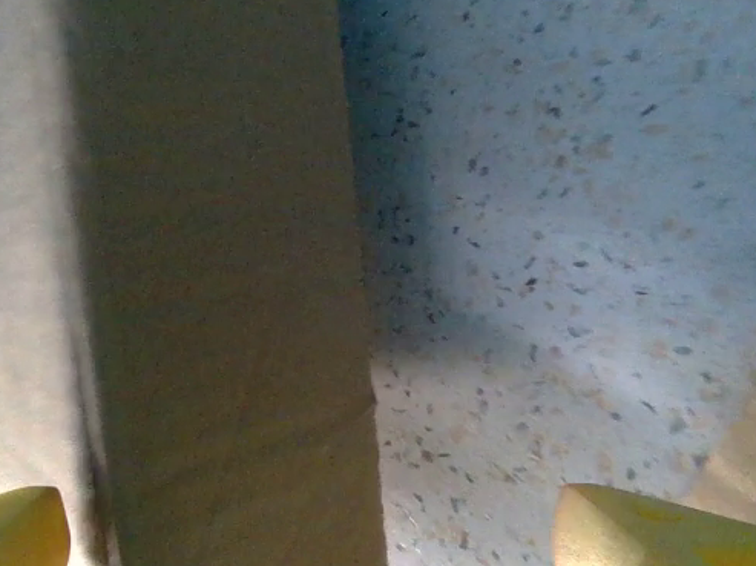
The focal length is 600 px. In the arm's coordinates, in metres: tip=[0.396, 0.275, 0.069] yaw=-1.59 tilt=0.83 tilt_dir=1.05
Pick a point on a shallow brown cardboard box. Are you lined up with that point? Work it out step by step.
Shallow brown cardboard box: at (118, 164)
Where the gripper would land if lowered vertically: (486, 428)
Error right in the picture ≈ -0.019 m
Error up in the picture ≈ 0.054 m
Picture right, in the arm's axes = (cos(yaw), sin(yaw)) = (cos(-1.59), sin(-1.59)) = (-0.019, -1.000)
Picture up, in the arm's axes = (-sin(yaw), cos(yaw)) = (1.000, -0.019)
Move = error right · picture right + error up · picture up = -0.019 · (-0.019, -1.000) + 0.054 · (1.000, -0.019) = (0.054, 0.018) m
Goal = tip + move = (0.396, 0.275) + (0.054, 0.018) = (0.450, 0.293) m
Distance to move = √(0.054² + 0.018²) = 0.057 m
Lined up (within 0.02 m)? 0.057 ≥ 0.02, so no
